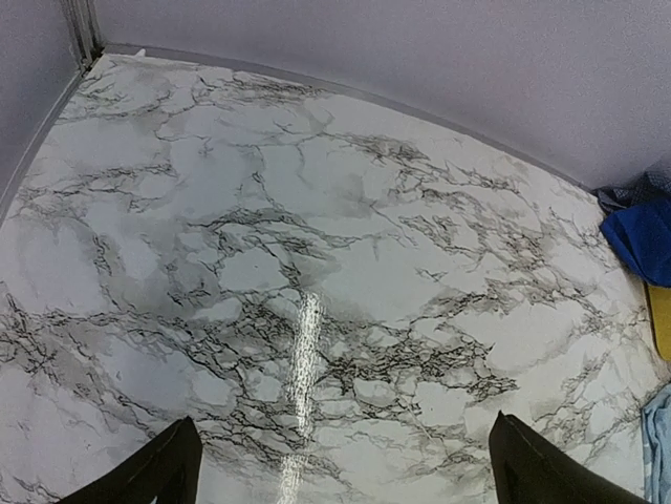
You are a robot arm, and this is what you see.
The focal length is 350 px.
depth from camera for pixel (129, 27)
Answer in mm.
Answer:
335 mm
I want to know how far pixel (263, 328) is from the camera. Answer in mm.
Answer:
280 mm
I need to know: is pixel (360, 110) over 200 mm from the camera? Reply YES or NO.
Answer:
YES
